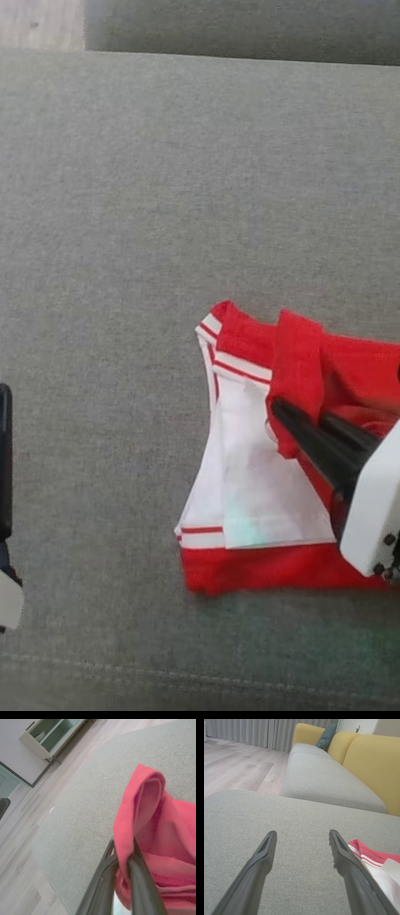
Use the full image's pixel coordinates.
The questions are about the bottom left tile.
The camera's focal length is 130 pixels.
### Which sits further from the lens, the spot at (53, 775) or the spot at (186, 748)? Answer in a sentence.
Measured from the camera, the farther of the spot at (186, 748) and the spot at (53, 775) is the spot at (53, 775).

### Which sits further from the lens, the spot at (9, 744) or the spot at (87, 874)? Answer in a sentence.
Measured from the camera, the farther of the spot at (87, 874) and the spot at (9, 744) is the spot at (9, 744).

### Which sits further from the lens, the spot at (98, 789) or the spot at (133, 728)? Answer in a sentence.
Measured from the camera, the farther of the spot at (133, 728) and the spot at (98, 789) is the spot at (133, 728).

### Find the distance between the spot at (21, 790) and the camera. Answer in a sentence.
The image puts the spot at (21, 790) at a depth of 3.1 m.

